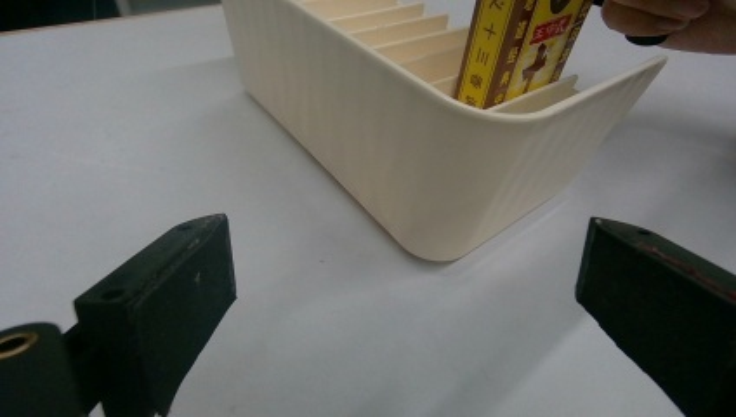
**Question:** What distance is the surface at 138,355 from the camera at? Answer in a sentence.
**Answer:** I'd say 6.3 centimetres.

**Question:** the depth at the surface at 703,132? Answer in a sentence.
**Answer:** I'd say 42.2 centimetres.

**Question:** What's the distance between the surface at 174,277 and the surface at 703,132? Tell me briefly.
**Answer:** Roughly 55.3 centimetres.

